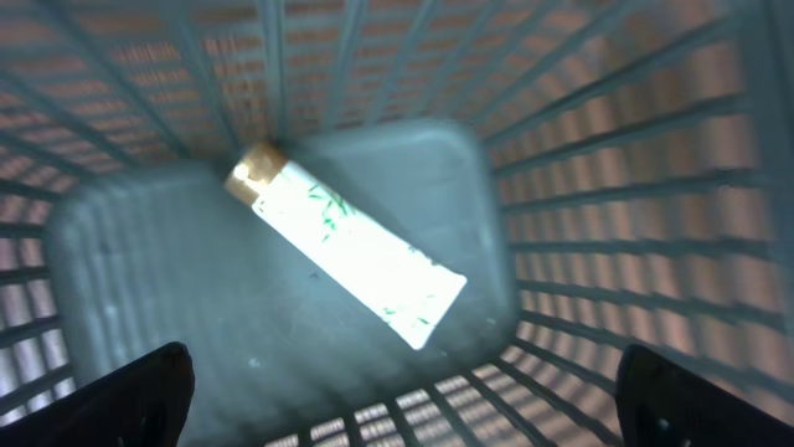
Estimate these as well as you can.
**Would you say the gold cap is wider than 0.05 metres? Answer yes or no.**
No

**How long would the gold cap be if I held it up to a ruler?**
0.045 metres

